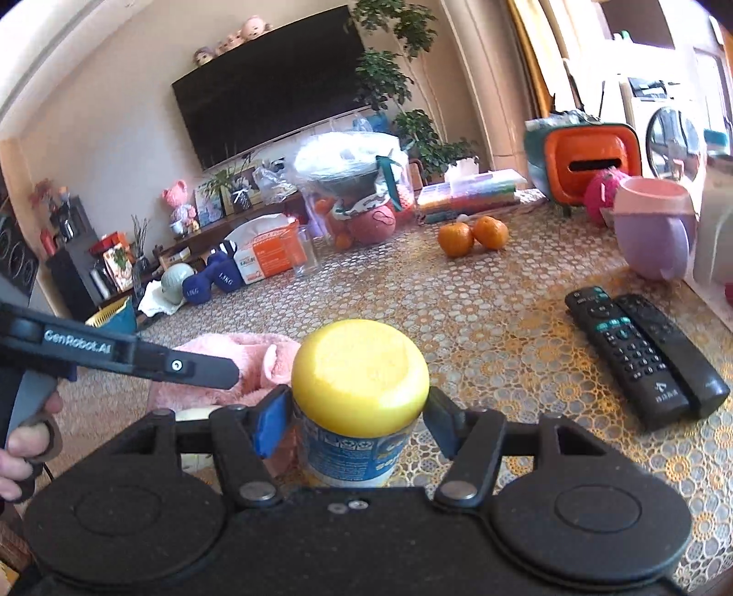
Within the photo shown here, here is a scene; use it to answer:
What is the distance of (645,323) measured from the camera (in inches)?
7.97

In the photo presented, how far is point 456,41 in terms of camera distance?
49.44 inches

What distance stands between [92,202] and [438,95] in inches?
104.18

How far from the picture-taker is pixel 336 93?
1595 millimetres

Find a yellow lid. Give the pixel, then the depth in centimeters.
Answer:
(361, 375), 11.3 centimeters

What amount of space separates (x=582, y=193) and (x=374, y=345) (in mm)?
498

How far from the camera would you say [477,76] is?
1313 millimetres

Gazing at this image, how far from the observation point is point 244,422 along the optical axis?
0.293ft

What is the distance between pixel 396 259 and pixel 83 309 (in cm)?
277.5

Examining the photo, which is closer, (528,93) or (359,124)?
(528,93)

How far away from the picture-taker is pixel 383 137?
0.563 meters

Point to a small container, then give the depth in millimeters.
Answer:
[347, 451], 113 millimeters

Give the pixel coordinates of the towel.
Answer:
(238, 361)

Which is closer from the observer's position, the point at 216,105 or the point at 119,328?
the point at 119,328

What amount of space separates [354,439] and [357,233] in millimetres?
515

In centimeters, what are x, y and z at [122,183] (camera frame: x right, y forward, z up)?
(-176.7, 195.2, 95.9)

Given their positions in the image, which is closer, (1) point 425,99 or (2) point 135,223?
(1) point 425,99

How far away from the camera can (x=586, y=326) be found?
9.37 inches

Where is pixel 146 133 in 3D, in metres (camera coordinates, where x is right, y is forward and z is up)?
(-1.466, 1.767, 1.233)

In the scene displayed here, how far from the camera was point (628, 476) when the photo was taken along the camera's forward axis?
49mm
